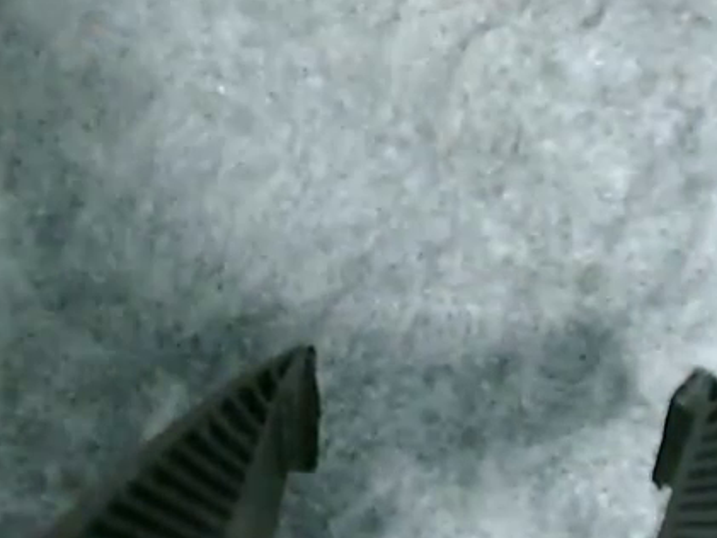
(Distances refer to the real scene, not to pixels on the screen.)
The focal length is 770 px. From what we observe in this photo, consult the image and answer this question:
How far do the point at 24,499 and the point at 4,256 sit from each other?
4.5 centimetres

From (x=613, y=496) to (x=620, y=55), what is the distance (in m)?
0.078

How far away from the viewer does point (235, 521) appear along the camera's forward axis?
0.092 meters

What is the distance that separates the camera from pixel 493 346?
136mm

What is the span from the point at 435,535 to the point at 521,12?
0.313ft

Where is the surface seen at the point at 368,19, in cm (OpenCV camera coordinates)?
(0.2, -4.7, 14.3)

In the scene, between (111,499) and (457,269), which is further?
(457,269)

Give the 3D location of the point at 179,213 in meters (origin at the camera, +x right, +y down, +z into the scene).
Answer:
(-0.033, -0.010, 0.144)

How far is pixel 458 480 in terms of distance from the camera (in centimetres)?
13.5

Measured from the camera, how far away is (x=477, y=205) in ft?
0.452

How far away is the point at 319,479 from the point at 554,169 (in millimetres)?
69

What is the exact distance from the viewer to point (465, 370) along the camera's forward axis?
0.447 feet

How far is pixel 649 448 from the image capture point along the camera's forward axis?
132 millimetres

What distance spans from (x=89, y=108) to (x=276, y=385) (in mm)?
71

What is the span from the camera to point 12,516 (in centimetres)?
14.3

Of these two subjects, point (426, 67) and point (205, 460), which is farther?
point (426, 67)

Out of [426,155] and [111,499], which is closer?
[111,499]

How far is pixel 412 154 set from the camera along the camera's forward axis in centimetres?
14.0

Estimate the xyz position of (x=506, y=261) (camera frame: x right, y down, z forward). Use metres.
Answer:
(0.026, -0.001, 0.137)

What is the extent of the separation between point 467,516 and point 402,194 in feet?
0.188

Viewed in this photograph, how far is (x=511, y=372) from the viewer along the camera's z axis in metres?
0.135
